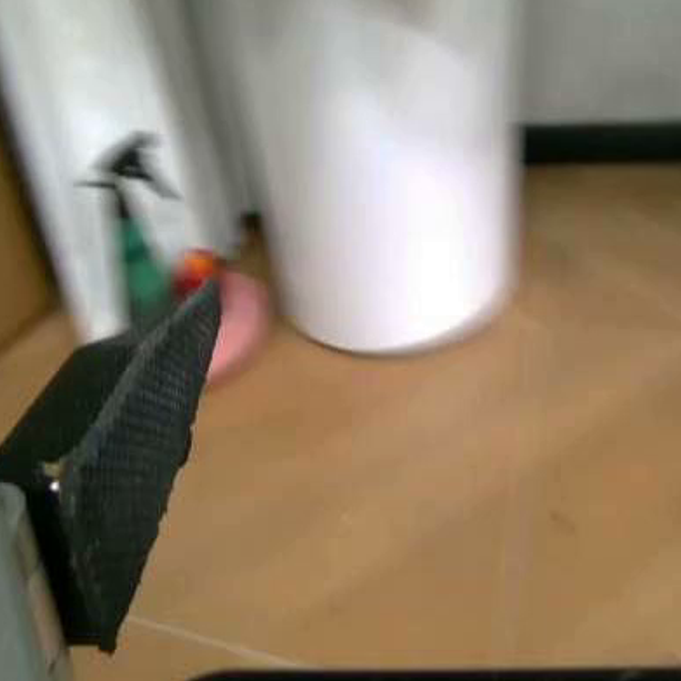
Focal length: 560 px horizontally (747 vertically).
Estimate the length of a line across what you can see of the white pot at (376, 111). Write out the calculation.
Actual size ≈ 33.8 cm
Edge pixels: (247, 114), (513, 109)
Size in pixels = √((513 − 247)² + (114 − 109)²) = 266 px
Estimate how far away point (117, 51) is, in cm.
75.1
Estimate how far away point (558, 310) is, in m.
0.754
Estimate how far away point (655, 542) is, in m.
0.488
